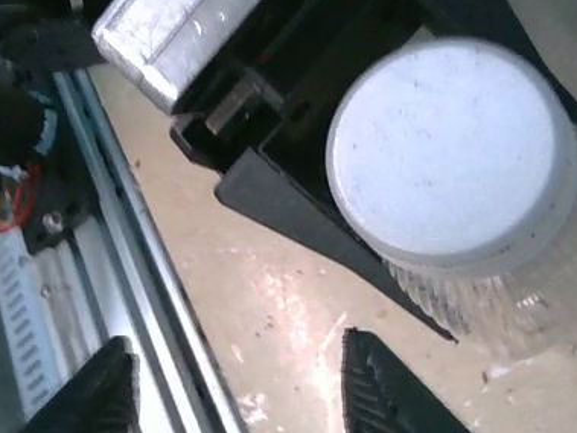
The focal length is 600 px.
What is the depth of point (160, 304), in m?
0.378
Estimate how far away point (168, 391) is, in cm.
35.5
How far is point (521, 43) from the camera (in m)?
0.156
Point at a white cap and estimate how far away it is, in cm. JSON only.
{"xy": [452, 168], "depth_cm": 9.6}
